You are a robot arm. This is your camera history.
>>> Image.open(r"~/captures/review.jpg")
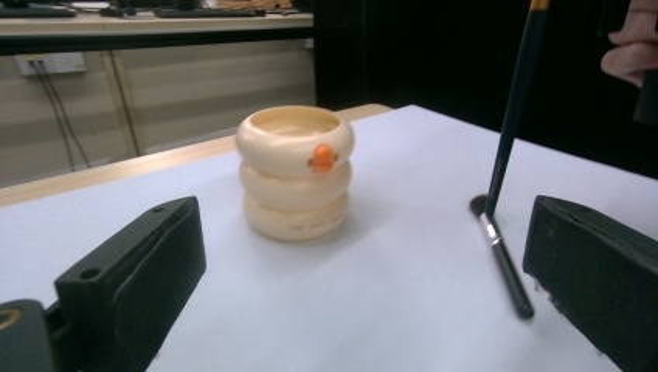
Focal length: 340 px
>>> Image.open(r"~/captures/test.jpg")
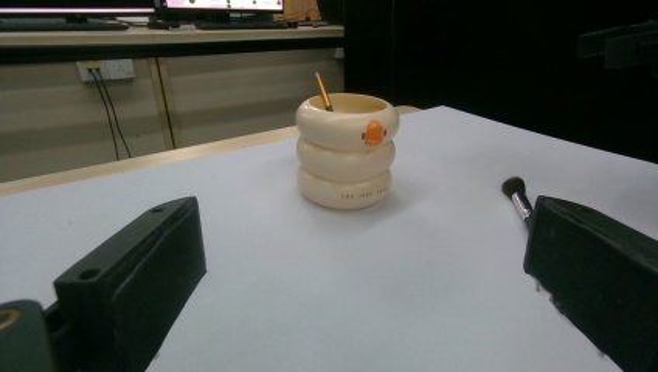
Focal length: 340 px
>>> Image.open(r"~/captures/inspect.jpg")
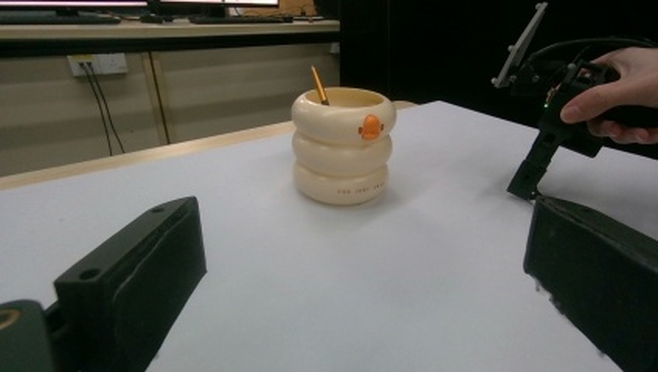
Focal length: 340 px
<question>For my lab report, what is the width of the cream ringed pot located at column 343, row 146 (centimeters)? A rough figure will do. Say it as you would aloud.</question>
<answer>ten centimetres</answer>
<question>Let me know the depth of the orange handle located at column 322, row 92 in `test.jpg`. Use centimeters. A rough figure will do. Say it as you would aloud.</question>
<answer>thirty-five centimetres</answer>
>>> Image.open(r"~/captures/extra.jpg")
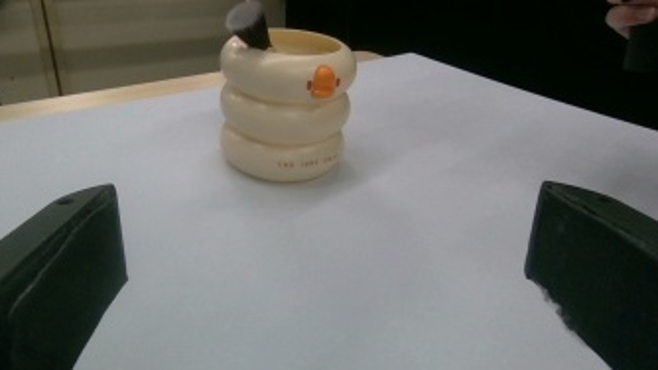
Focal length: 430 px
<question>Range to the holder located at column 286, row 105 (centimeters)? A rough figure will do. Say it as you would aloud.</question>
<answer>thirty centimetres</answer>
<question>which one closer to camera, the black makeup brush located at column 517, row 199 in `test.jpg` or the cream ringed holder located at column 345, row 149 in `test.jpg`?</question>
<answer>the cream ringed holder</answer>
